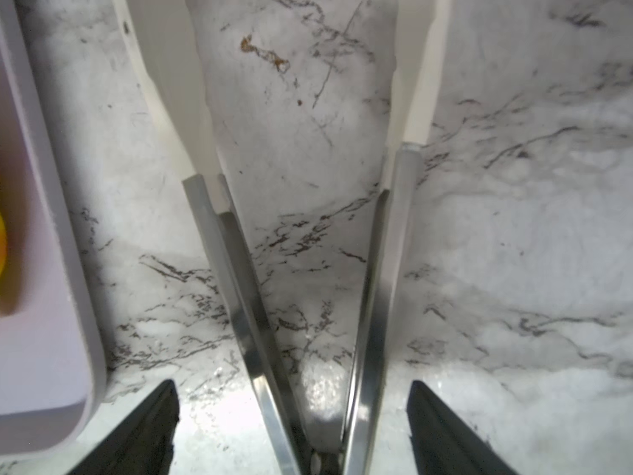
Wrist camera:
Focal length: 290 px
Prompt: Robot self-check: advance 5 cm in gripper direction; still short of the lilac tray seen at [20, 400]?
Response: Nope

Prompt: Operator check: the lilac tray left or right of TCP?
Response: Left

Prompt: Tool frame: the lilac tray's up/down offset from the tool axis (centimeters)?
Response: Down 3.4 cm

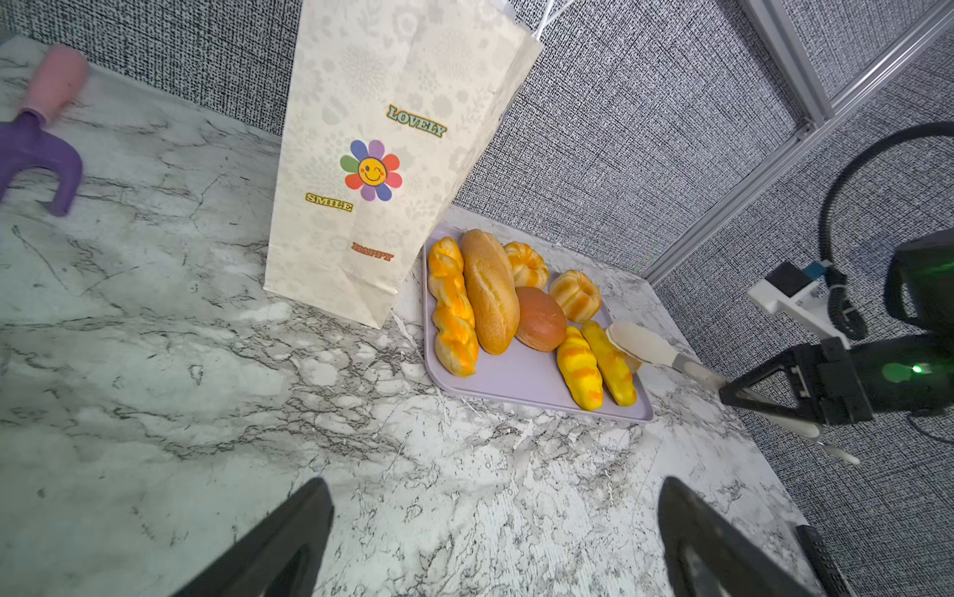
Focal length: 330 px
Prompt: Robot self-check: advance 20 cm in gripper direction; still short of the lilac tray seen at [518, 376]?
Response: Yep

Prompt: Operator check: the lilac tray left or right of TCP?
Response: Right

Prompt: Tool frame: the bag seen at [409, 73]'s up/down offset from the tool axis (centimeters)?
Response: Up 11.5 cm

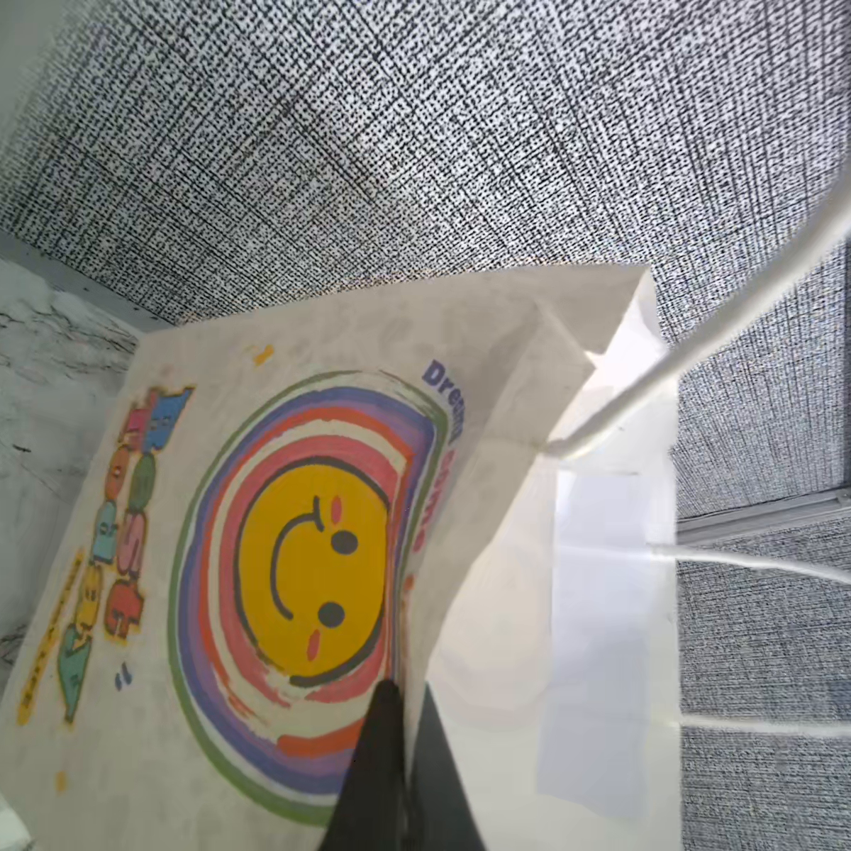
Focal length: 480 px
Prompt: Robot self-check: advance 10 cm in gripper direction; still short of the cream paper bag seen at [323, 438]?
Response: Nope

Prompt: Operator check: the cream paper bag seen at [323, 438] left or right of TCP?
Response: Left

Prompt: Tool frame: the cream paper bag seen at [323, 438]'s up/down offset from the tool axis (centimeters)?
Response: Up 2.2 cm

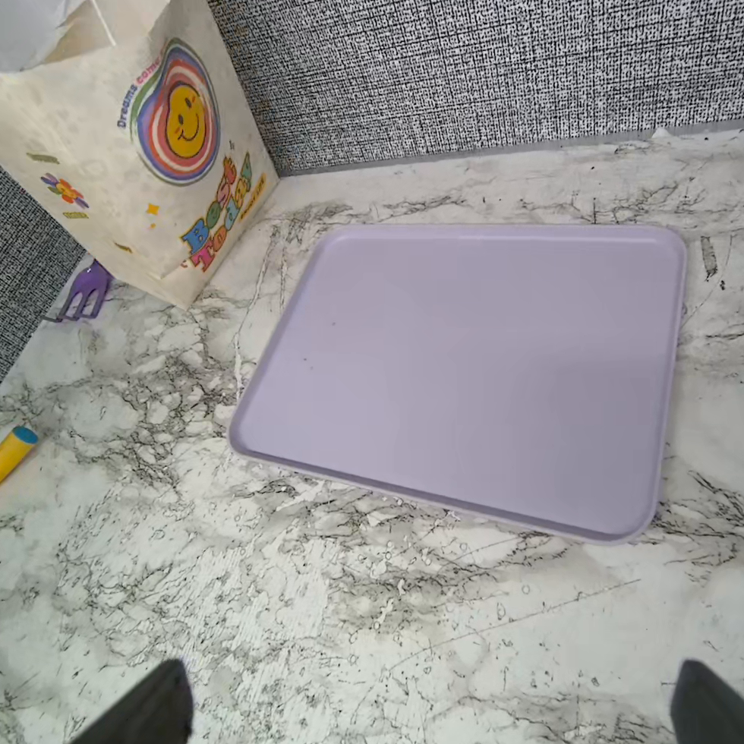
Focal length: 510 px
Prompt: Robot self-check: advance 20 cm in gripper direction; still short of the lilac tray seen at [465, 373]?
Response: Yep

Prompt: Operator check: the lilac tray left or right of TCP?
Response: Right

